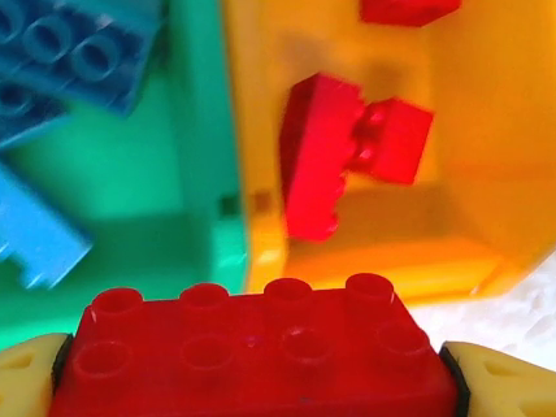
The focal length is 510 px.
In terms of distance to the camera, which is greater: the green plastic bin at <199, 63> or the red eight-stud plastic brick at <253, 381>?
The green plastic bin

Given the surface at <222, 320> and the surface at <443, 61>, return the one closer to the camera.
The surface at <222, 320>

does the surface at <124, 221> exceed 9cm in distance from the camera
Yep

Say the depth of the surface at <155, 125>. Measure in centimeters.
Approx. 21.3cm

how far apart the red eight-stud plastic brick at <253, 381> and the green plastic bin at <199, 63>
Measure in centimeters.
Approx. 9.4cm

